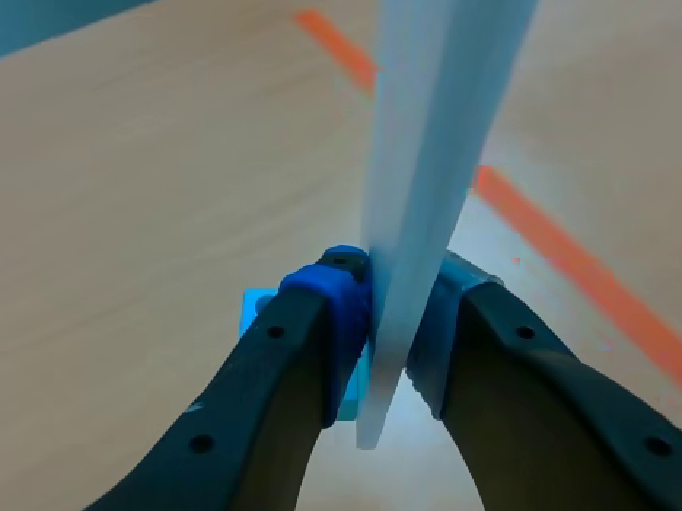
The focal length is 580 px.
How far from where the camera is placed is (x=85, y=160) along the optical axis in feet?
1.177

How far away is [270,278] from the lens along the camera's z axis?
0.966 ft

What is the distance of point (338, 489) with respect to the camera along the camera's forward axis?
0.759 feet

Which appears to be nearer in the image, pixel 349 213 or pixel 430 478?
pixel 430 478

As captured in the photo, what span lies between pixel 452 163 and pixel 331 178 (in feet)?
0.873

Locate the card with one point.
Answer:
[449,104]

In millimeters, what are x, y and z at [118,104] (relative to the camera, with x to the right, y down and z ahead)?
(-153, -105, 391)

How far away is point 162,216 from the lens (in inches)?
12.83

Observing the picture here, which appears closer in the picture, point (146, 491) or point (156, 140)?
point (146, 491)

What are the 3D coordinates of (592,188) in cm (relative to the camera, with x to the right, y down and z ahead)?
(13.8, -3.7, 31.4)

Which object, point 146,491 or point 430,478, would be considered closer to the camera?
point 146,491

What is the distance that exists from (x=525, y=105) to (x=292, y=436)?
32.2 cm

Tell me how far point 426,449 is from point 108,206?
225 millimetres

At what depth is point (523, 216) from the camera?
1.003 ft

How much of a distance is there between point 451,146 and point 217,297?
238 millimetres

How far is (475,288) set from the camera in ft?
0.339

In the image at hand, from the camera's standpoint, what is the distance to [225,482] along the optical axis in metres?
0.063

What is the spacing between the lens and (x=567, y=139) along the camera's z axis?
339 millimetres
